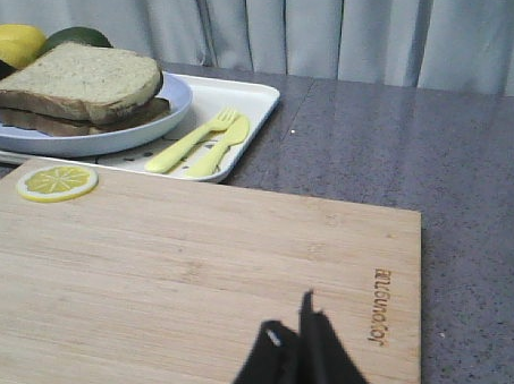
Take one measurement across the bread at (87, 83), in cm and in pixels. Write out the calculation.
Physical span ≈ 15.0 cm
Opposite edges: (12, 73), (155, 93)
Apparent span = √((155 − 12)² + (93 − 73)²) = 144 px
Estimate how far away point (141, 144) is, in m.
0.534
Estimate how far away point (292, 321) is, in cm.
31.7
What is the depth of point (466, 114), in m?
0.674
